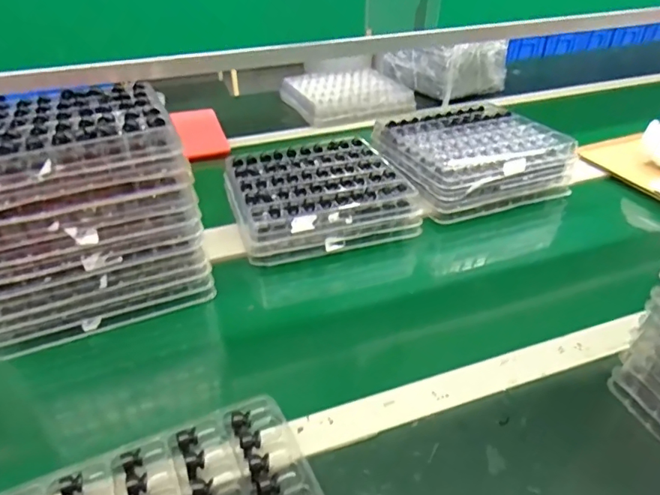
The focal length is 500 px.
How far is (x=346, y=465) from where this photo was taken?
45.7cm

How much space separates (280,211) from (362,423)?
0.331 meters

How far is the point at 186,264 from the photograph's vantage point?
622 millimetres

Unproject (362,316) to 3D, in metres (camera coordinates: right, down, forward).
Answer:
(0.054, 0.113, 0.826)

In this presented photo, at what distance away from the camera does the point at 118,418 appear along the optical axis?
0.715m

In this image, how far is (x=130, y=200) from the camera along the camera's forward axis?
1.824 feet

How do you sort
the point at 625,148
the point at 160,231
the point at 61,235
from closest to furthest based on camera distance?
the point at 61,235, the point at 160,231, the point at 625,148

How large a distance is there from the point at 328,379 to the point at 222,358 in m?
0.200

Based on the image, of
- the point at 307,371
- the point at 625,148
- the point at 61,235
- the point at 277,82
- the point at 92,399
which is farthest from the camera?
the point at 277,82

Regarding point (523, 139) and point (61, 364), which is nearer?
point (61, 364)

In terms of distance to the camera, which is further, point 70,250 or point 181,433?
point 70,250

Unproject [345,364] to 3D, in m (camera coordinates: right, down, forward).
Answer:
(0.026, 0.199, 0.857)

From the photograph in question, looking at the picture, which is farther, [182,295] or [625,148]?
[625,148]

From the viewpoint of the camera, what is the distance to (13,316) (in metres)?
0.560

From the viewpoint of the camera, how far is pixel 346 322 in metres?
0.818

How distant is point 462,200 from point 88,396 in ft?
1.958

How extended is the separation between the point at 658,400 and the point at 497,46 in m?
0.996

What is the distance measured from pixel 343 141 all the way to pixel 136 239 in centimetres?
46.6

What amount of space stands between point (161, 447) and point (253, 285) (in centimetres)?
30.6

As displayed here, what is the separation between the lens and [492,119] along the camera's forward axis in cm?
91.9

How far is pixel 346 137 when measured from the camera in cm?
94.1

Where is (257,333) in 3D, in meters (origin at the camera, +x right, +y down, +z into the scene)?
(-0.110, 0.130, 0.765)

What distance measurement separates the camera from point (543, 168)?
2.670 feet
